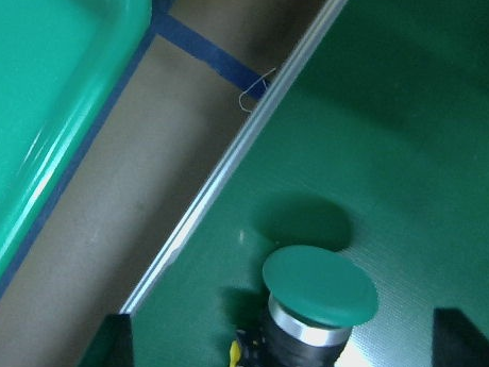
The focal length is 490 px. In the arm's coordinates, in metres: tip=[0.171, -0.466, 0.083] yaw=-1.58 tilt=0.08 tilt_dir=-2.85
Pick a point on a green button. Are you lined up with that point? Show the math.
Green button: pixel (312, 281)
Spot straight below the gripper: (275, 304)
Offset right in the picture: about 0.013 m
Offset up in the picture: about 0.007 m
Picture right, in the arm's axes = (cos(yaw), sin(yaw)) = (cos(-1.58), sin(-1.58)) = (-0.009, -1.000)
Picture up, in the arm's axes = (-sin(yaw), cos(yaw)) = (1.000, -0.009)
Move = offset right * picture right + offset up * picture up = 0.013 * (-0.009, -1.000) + 0.007 * (1.000, -0.009) = (0.007, -0.013) m
New position = tip + move = (0.171, -0.466) + (0.007, -0.013) = (0.178, -0.479) m
Distance to move = sqrt(0.007^2 + (-0.013)^2) = 0.015 m
Lined up (within 0.02 m)? 0.015 < 0.02, so yes
